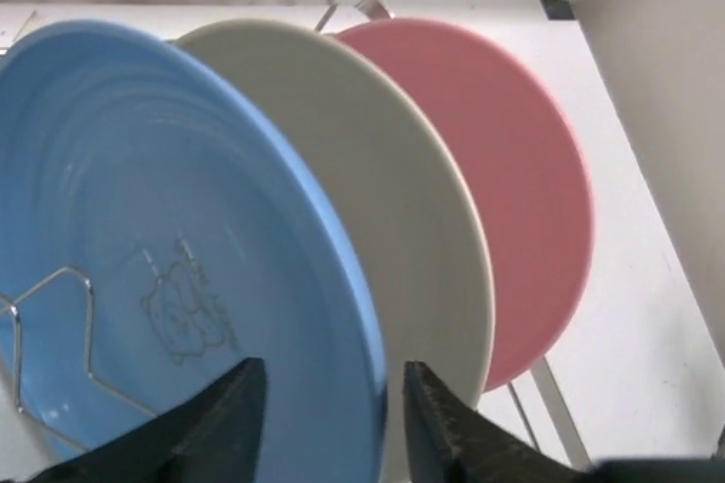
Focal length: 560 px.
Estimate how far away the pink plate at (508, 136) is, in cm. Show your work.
Real size: about 15.6 cm
Opposite edges: (426, 20), (559, 333)
Size in pixels = sqrt((559 - 426)^2 + (333 - 20)^2) = 340 px
Distance from the camera = focal length * real size / size in pixels = 560 * 15.6 / 340 = 25.7 cm
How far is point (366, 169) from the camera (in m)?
0.195
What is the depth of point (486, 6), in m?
0.677
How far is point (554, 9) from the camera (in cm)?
81.3
